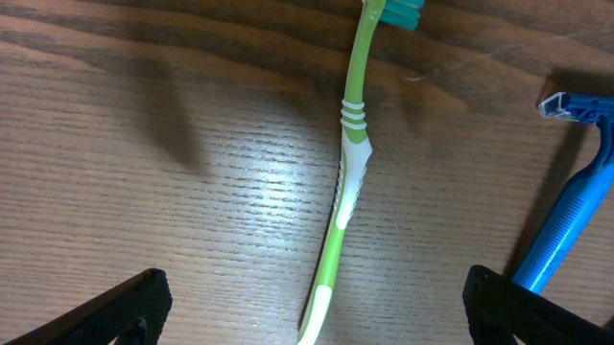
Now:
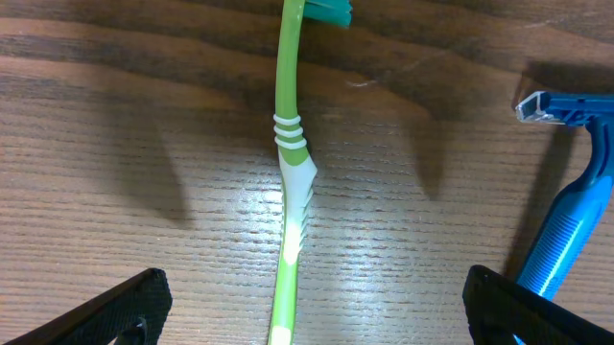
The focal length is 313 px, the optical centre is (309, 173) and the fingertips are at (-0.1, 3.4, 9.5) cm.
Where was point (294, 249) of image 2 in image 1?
[345, 216]
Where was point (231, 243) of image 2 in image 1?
[286, 212]
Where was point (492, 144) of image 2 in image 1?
[516, 135]
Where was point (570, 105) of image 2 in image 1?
[585, 105]
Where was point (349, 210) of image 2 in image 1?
[390, 186]
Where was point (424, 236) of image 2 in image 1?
[451, 212]
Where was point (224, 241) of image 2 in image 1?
[280, 209]
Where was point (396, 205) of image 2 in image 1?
[430, 184]
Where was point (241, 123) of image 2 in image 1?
[309, 106]
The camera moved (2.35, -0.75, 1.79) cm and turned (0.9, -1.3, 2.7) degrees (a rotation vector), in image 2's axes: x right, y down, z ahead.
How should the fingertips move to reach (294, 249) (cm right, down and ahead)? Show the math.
Same point in image 1: (345, 216)
Lens distortion: small
With the camera's turn undone = (345, 216) rotated by (-0.9, 1.3, -2.7) degrees = (354, 219)
Disparity in x = 354 - 294 = 60 px
Pixels from centre = 354 - 309 = 45 px
Depth = (focal length * move right - pixels from centre * move ahead) / disparity = (313 * 2.35 - 45 * 1.79) / 60 = (735.55 - 80.55) / 60 = 655 / 60 = 10.9 cm
Right of the camera = (x - centre x) * depth / focal length = (294 - 309) * 10.9 / 313 = -0.5 cm
Down from the camera = (y - centre y) * depth / focal length = (249 - 173) * 10.9 / 313 = 2.6 cm
Offset = (right, down, depth) - fingertips = (-0.5, 2.6, 10.9) - (-0.1, 3.4, 9.5) = (-0.4, -0.8, 1.4) cm
Between the fingers? no
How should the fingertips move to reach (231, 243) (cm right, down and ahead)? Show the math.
Same point in image 1: (286, 212)
Lens distortion: small
With the camera's turn undone = (286, 212) rotated by (-0.9, 1.3, -2.7) degrees = (295, 218)
Disparity in x = 295 - 231 = 64 px
Pixels from centre = 295 - 309 = -14 px
Depth = (focal length * move right - pixels from centre * move ahead) / disparity = (313 * 2.35 - (-14) * 1.79) / 64 = (735.55 - (-25.06)) / 64 = 760.61 / 64 = 11.9 cm
Right of the camera = (x - centre x) * depth / focal length = (231 - 309) * 11.9 / 313 = -3.0 cm
Down from the camera = (y - centre y) * depth / focal length = (243 - 173) * 11.9 / 313 = 2.7 cm
Offset = (right, down, depth) - fingertips = (-3.0, 2.7, 11.9) - (-0.1, 3.4, 9.5) = (-2.9, -0.7, 2.4) cm
Between the fingers? no
